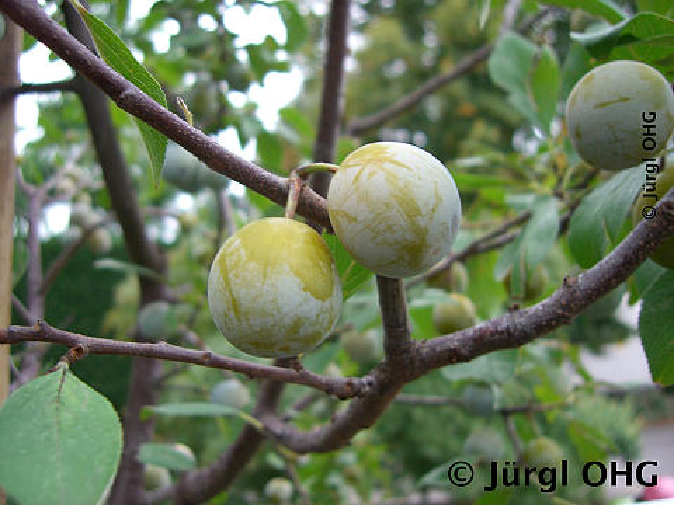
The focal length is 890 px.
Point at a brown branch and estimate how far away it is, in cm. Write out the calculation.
Pixel: (433, 84)
Opposite edges: (348, 133), (548, 11)
Span in pixels = sqrt((548 - 348)^2 + (133 - 11)^2) = 234 px
Physical span ≈ 13.0 cm
Depth = focal length * physical span / span in pixels = 890 * 13.0 / 234 = 49.4 cm
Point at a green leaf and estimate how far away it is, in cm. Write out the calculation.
Pixel: (603, 216)
Opposite edges: (576, 260), (635, 167)
Span in pixels = sqrt((635 - 576)^2 + (260 - 167)^2) = 110 px
Physical span ≈ 3.0 cm
Depth = focal length * physical span / span in pixels = 890 * 3.0 / 110 = 24.3 cm
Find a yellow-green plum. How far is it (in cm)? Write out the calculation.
Pixel: (274, 288)
Opposite edges: (271, 218), (277, 357)
Span in pixels = sqrt((277 - 271)^2 + (357 - 218)^2) = 139 px
Physical span ≈ 2.9 cm
Depth = focal length * physical span / span in pixels = 890 * 2.9 / 139 = 18.6 cm
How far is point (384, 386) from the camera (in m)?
0.223
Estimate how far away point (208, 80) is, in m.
0.414
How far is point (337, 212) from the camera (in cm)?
18.2
